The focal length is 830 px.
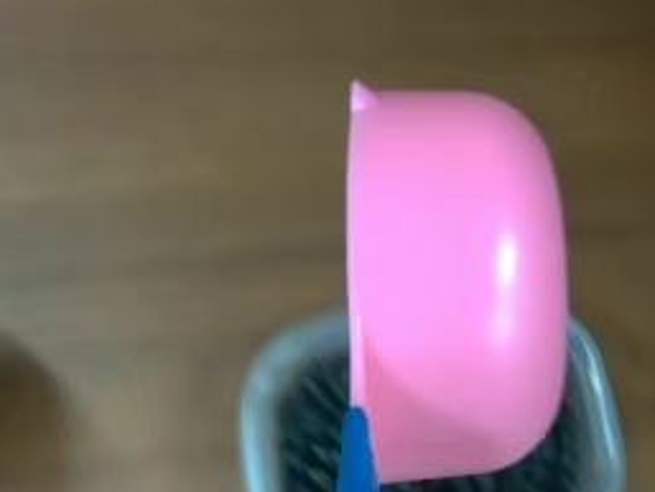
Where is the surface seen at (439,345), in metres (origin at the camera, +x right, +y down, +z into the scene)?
(0.018, 0.016, 0.126)

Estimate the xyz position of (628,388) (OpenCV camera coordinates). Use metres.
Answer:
(0.159, 0.075, 0.422)

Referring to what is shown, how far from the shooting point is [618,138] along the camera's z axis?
0.471m

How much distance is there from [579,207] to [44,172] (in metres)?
0.302

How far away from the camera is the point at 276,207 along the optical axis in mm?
467

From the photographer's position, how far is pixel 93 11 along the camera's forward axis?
517mm

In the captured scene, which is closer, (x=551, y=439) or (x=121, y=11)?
(x=551, y=439)

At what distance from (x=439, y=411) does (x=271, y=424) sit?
0.245 m

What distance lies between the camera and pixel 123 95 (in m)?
0.497

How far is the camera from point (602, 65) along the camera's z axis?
19.20 inches

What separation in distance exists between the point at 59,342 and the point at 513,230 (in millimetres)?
366

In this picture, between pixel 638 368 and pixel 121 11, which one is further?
pixel 121 11

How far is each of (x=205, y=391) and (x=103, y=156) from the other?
5.90 inches

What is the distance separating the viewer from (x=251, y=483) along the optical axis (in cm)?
34.6

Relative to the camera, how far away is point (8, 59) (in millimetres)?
509

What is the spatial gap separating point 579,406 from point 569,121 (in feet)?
0.595

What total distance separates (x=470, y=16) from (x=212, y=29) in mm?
153

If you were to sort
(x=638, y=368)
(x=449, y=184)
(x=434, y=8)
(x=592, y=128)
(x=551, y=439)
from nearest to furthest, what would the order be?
(x=449, y=184)
(x=551, y=439)
(x=638, y=368)
(x=592, y=128)
(x=434, y=8)

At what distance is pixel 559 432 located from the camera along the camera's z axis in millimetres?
372

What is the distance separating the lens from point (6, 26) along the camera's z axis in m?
0.517

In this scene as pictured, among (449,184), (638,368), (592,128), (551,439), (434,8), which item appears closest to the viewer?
(449,184)

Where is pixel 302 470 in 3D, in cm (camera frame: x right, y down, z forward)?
(-1.1, 10.1, 36.5)
